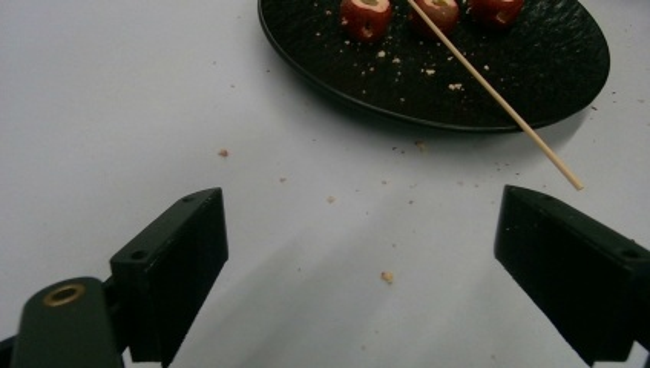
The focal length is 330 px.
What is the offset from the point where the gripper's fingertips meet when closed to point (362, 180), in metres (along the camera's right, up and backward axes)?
(0.008, 0.009, -0.042)

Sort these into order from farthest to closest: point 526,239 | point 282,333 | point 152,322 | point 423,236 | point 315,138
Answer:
point 315,138, point 423,236, point 282,333, point 526,239, point 152,322

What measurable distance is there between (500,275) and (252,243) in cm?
10.2

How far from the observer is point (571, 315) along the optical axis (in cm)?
7.1

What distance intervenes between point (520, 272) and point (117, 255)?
94 mm

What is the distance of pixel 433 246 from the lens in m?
0.139

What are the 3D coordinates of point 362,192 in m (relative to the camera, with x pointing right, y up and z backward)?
(0.017, -0.004, -0.152)

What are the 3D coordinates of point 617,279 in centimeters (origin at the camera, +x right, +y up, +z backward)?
(5.3, -1.7, -6.0)

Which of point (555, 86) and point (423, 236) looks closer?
point (423, 236)

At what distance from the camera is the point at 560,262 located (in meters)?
0.073

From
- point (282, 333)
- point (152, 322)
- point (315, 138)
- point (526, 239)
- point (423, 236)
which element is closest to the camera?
point (152, 322)

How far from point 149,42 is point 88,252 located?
0.136m

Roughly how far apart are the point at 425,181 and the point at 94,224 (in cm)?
14.5

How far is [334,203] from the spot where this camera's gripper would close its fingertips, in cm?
3.5

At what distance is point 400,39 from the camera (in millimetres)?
206

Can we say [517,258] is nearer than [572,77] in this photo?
Yes

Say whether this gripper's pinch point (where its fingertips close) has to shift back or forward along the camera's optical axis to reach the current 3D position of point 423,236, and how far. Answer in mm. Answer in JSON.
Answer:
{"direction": "forward", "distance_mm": 28}

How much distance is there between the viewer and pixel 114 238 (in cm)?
13.3

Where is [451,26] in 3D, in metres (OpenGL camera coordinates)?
(0.077, 0.096, -0.202)

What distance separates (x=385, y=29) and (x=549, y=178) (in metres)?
0.122

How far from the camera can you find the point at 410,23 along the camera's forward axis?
210mm

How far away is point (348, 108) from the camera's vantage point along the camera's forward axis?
7.15 inches

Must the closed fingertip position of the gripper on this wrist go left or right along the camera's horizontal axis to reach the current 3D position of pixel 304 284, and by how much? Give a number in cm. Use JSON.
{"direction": "left", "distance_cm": 1.8}

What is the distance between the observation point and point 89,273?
0.408 feet

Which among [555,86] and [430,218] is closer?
[430,218]

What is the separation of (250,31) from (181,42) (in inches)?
1.70

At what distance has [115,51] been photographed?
0.644 ft
